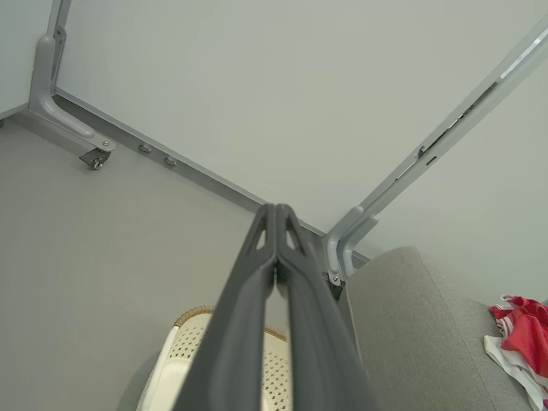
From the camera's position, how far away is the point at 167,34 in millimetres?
660

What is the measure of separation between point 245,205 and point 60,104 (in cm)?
61.8

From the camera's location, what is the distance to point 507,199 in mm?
922

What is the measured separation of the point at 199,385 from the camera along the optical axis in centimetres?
5.3

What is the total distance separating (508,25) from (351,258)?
78.5 centimetres

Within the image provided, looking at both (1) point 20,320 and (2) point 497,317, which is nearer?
(1) point 20,320

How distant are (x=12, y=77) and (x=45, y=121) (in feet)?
0.417

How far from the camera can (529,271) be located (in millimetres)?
1115

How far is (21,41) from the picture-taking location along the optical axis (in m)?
0.509

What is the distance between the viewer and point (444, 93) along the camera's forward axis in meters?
0.738

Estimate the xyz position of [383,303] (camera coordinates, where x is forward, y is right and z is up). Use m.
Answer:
(0.658, 0.248, -0.221)

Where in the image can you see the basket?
[185,358]

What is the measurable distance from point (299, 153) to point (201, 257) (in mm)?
401

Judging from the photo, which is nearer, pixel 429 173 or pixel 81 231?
pixel 81 231

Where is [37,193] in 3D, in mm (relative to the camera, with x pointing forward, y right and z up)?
(590, -511, 25)

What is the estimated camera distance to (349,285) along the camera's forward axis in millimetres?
792

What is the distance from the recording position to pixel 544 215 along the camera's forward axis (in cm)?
95.8

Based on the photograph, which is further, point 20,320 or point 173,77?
point 173,77
